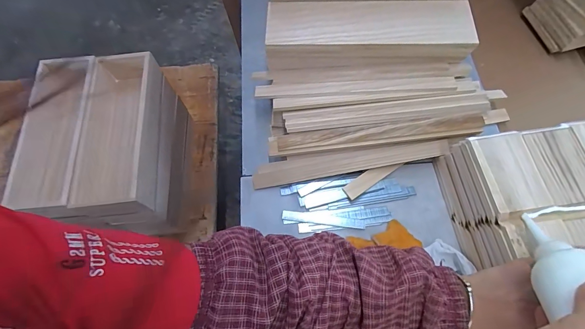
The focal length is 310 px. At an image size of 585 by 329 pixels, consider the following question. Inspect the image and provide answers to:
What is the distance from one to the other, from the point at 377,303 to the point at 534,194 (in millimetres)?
213

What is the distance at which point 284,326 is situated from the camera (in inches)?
10.51

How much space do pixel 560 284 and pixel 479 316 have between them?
3.17 inches

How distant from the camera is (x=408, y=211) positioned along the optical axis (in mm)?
444

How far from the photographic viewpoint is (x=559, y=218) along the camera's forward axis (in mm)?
320

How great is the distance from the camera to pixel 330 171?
45.6cm

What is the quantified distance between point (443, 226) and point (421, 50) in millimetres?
243

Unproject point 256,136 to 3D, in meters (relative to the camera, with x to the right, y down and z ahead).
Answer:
(-0.057, -0.044, 0.494)

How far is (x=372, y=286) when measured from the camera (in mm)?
268

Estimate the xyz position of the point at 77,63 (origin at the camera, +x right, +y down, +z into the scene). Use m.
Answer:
(-0.388, -0.183, 0.565)

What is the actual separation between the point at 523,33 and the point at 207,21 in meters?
1.406

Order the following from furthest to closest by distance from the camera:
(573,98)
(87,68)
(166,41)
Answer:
(166,41) > (87,68) > (573,98)

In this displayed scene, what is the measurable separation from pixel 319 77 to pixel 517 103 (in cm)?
33.9

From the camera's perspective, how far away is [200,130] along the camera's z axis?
78.8 centimetres

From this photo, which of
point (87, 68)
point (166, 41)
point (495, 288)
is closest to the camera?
point (495, 288)

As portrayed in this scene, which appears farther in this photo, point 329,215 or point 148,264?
point 329,215

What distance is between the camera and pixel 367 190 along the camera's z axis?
0.452 meters

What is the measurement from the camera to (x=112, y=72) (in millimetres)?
593

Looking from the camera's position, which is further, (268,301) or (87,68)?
(87,68)

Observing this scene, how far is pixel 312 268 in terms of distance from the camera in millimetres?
274

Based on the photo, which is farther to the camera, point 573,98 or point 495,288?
point 573,98

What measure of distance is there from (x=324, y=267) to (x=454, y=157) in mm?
243

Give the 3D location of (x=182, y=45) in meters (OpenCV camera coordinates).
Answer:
(-0.544, -0.590, 1.549)
